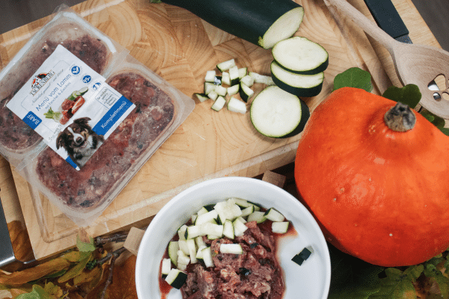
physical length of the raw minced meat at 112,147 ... 136 millimeters
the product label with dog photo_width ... 89 millimeters
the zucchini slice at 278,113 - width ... 52 millimeters
